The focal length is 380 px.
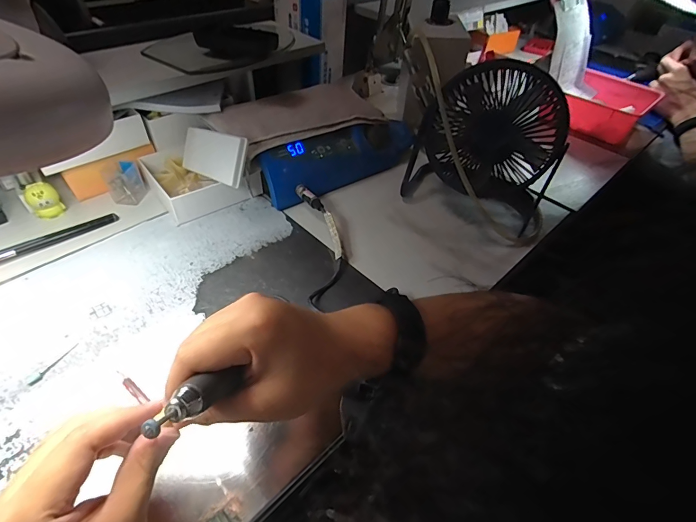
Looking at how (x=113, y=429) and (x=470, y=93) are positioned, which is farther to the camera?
(x=470, y=93)

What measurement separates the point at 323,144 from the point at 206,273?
0.806 ft

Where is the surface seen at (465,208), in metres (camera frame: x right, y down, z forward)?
(0.166, -0.074, 0.534)

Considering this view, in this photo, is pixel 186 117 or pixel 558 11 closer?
pixel 186 117

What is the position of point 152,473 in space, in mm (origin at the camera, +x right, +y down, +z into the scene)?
(-116, 126, 223)

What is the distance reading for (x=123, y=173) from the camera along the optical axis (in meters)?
0.512

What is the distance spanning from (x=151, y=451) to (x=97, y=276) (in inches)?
10.79

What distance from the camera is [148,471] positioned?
8.75 inches

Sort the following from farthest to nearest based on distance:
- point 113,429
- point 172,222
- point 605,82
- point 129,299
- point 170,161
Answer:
point 605,82 > point 170,161 > point 172,222 > point 129,299 > point 113,429

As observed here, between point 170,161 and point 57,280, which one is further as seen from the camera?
point 170,161

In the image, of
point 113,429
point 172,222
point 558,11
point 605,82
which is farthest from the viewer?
point 605,82

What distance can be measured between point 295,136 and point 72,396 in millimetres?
384

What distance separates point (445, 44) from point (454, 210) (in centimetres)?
27.5

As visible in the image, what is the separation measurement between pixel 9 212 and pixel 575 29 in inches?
38.93

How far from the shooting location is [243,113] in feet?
1.750

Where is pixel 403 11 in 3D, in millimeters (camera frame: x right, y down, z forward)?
(100, -453, 683)

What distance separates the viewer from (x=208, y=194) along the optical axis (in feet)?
1.613

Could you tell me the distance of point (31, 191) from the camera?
1.517ft

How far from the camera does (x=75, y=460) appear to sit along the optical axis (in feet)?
0.648

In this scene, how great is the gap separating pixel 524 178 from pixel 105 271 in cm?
55.7

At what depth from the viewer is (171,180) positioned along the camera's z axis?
52.8 cm

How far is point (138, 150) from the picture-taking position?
536 millimetres

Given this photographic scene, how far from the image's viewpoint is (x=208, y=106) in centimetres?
53.7
